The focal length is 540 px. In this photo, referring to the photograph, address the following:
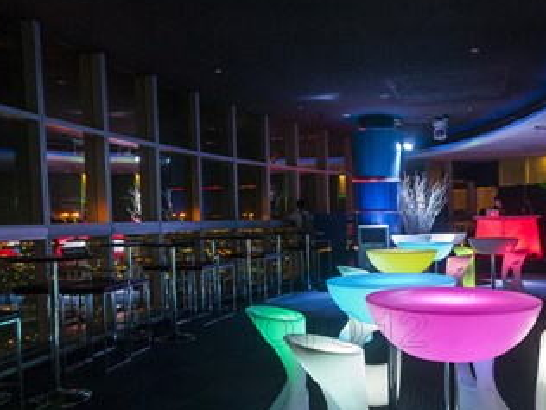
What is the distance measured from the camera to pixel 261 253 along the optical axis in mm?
7004

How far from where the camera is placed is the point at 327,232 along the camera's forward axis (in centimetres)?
899

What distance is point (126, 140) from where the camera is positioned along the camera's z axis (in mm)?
6374

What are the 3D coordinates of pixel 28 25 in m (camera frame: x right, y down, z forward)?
(-2.00, -1.49, 5.02)

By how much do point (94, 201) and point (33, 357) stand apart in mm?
1729

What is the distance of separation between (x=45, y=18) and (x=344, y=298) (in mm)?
3767

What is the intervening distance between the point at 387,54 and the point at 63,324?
405 centimetres

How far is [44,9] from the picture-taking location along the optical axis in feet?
15.4

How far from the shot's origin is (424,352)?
72.9 inches

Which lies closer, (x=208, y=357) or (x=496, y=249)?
(x=208, y=357)

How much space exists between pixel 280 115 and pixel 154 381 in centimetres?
590

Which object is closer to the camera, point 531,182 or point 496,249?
point 496,249

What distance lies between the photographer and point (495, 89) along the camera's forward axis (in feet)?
24.2

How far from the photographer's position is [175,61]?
19.9 feet

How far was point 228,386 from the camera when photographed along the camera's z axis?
3.75 meters

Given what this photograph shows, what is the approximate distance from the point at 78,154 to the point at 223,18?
6.84 m

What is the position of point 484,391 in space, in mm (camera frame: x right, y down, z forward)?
(1146, 1013, 2731)

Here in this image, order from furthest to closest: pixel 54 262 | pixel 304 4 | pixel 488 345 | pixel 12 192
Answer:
pixel 12 192, pixel 304 4, pixel 54 262, pixel 488 345

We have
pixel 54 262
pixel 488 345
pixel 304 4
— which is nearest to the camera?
pixel 488 345

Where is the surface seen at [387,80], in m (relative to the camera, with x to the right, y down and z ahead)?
(1.46, -1.55, 6.71)

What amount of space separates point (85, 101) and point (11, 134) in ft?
3.26

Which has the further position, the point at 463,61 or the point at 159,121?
the point at 159,121

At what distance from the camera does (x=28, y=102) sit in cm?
510
